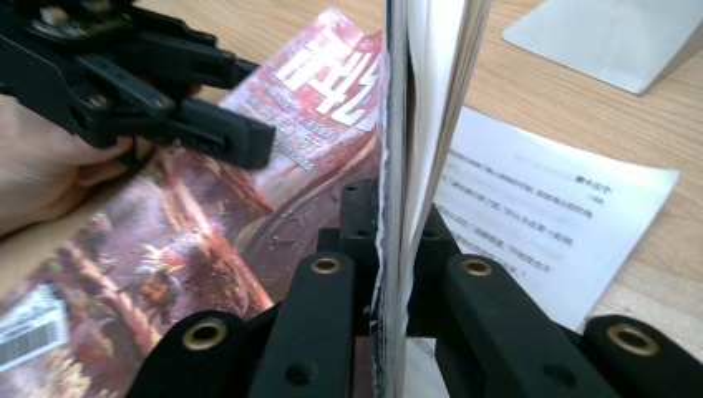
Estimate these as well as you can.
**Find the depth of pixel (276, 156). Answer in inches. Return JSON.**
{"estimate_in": 7.0}

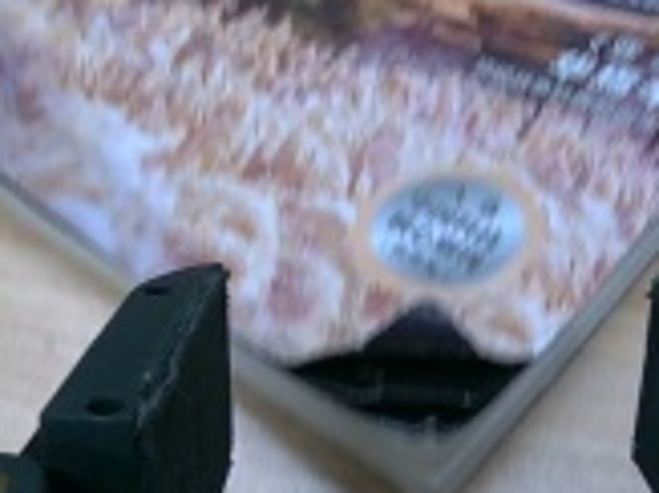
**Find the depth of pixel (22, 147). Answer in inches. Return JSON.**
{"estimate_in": 6.6}

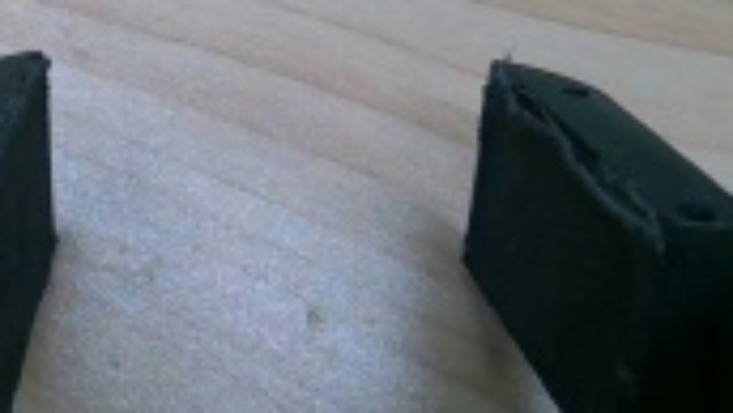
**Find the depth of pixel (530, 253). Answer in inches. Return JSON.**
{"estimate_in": 3.5}

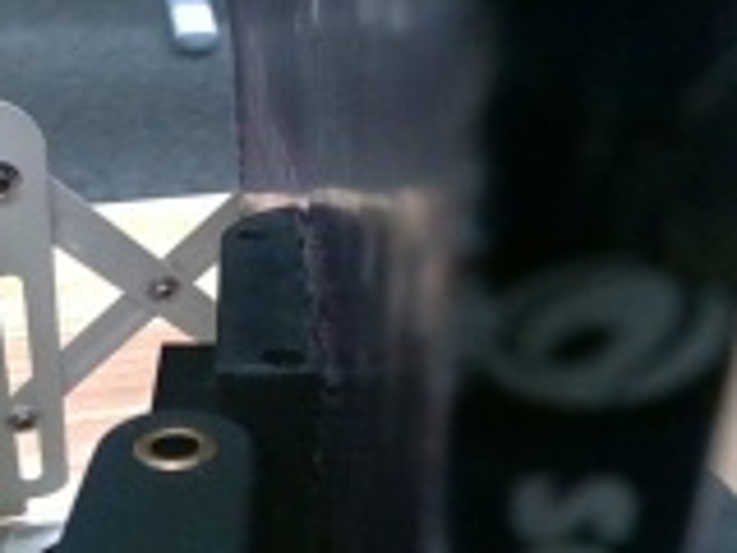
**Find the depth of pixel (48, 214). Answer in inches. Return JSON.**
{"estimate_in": 8.6}

